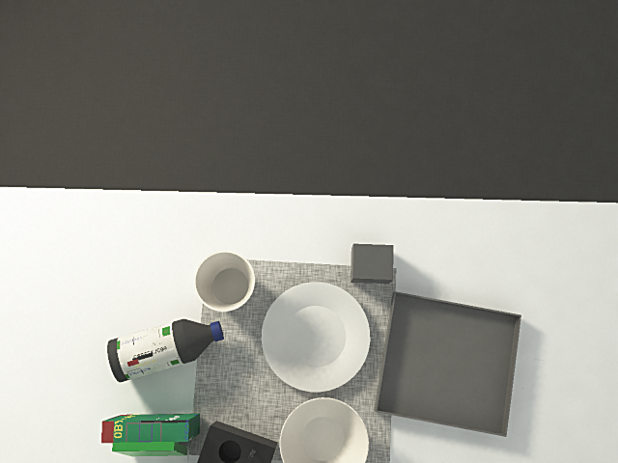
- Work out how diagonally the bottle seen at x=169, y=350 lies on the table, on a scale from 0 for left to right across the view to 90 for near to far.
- Approx. 16 deg
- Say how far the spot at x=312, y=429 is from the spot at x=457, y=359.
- Approx. 0.253 metres
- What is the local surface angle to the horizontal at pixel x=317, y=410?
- Approx. 56 deg
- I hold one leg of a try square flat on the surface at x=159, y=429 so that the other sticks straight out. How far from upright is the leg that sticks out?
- Approx. 0 deg
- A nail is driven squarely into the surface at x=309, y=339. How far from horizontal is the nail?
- Approx. 90 deg
